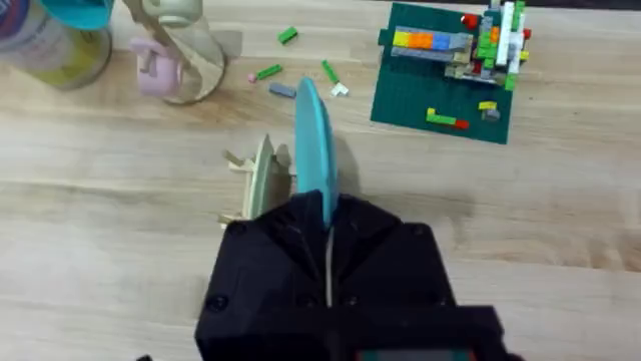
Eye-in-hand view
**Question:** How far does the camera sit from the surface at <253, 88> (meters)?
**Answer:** about 0.459 meters

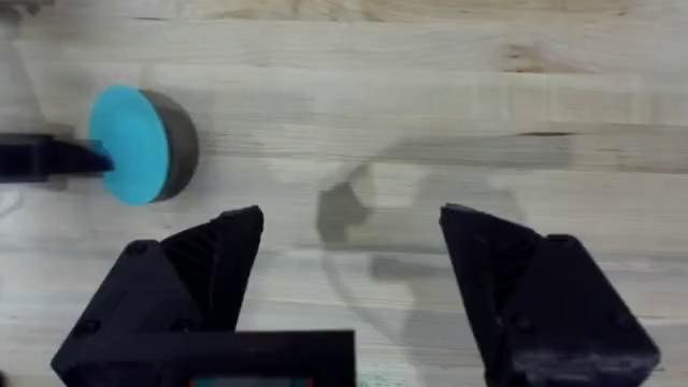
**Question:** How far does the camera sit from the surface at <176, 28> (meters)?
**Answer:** about 0.395 meters

